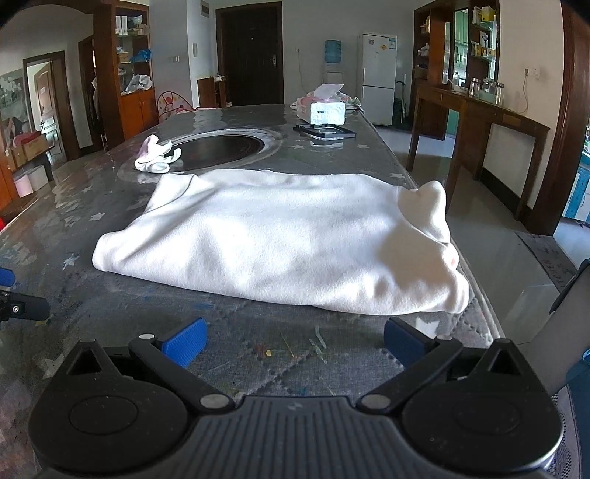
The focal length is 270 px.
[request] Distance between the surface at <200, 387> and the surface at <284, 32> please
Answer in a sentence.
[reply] The Euclidean distance from the surface at <200, 387> to the surface at <284, 32> measures 4.652 metres.
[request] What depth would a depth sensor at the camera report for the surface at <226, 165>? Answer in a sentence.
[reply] Seen from the camera, the surface at <226, 165> lies at a depth of 0.382 metres.
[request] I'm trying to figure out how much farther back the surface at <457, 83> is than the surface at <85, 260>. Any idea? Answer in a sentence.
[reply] The surface at <457, 83> is farther from the camera than the surface at <85, 260> by 2.602 metres.
